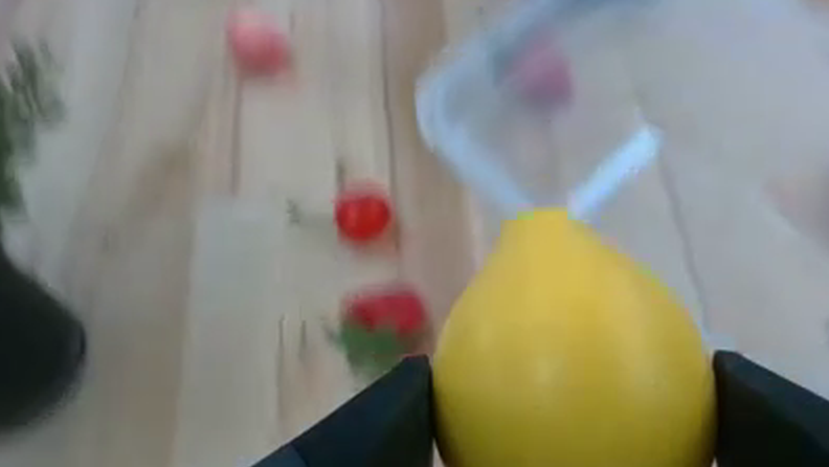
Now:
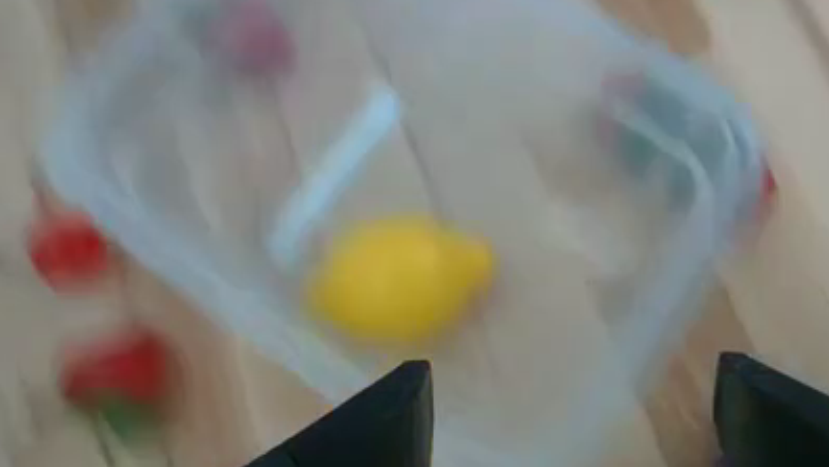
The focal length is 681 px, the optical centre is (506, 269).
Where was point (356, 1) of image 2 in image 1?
[630, 60]
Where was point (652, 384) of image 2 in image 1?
out of view
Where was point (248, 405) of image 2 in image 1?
hidden
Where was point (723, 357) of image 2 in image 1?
on the gripper
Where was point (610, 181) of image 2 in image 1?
out of view
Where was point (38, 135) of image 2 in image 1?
[350, 128]
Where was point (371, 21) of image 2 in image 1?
[641, 78]
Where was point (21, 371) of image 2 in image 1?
[303, 310]
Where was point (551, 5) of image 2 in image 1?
out of view
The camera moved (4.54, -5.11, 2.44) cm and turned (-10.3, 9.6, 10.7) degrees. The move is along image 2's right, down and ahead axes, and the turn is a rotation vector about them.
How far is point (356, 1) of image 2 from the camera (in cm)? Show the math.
Match in image 1: (630, 60)
Lens distortion: small
Without the rotation = (630, 60) rotated by (10.3, -9.6, -10.7) degrees = (465, -90)
Disparity in x = 465 - 356 = 109 px
Pixels from centre = 465 - 506 = -41 px
Depth = (focal length * move right - pixels from centre * move ahead) / disparity = (681 * 4.54 - (-41) * 2.44) / 109 = (3091.74 - (-100.04)) / 109 = 3191.78 / 109 = 29.3 cm
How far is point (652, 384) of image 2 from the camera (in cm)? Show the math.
Match in image 1: out of view, so can't triangulate
Depth by eye ~ 24.2 cm
